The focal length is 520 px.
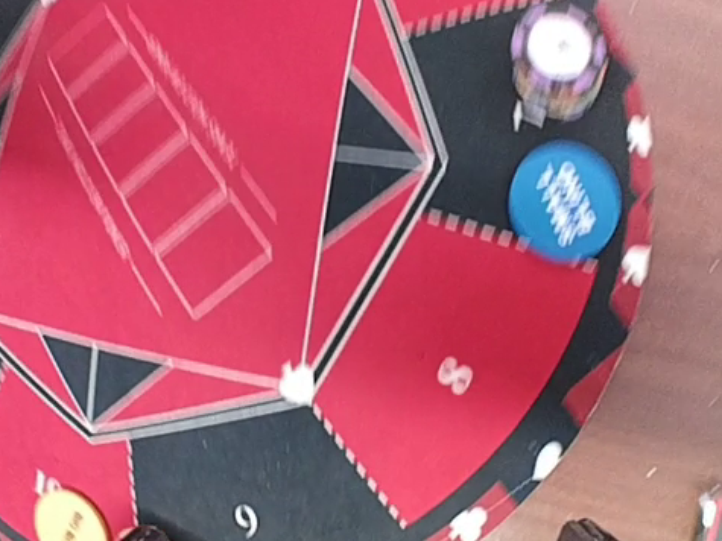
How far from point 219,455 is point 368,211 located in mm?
124

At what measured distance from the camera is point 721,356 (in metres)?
0.19

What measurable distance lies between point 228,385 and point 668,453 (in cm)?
19.7

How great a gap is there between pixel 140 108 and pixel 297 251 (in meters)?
0.11

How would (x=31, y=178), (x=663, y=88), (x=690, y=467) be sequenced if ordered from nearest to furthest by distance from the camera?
(x=690, y=467)
(x=663, y=88)
(x=31, y=178)

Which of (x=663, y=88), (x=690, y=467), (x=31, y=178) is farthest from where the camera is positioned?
(x=31, y=178)

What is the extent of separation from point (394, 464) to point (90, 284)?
16.5cm

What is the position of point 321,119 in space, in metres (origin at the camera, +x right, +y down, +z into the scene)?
(-0.017, -0.067, 0.224)

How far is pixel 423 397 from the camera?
20.5 centimetres

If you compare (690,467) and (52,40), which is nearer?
(690,467)

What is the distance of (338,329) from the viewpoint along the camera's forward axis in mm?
212

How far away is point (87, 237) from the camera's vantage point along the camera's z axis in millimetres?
231

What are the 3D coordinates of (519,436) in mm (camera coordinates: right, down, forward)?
(65, 68, 198)

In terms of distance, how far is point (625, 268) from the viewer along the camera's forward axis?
0.658ft

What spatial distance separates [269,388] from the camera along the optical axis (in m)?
0.21

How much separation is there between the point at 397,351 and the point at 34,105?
0.24 metres

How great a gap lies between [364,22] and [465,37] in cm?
4.9

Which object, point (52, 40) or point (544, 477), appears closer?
point (544, 477)

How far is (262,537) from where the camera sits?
20.5cm

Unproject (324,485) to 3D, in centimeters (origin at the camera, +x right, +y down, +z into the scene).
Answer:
(-1.5, 9.0, 20.5)

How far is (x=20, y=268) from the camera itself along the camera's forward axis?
0.771ft

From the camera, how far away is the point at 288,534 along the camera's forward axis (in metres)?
0.20

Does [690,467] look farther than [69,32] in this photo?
No
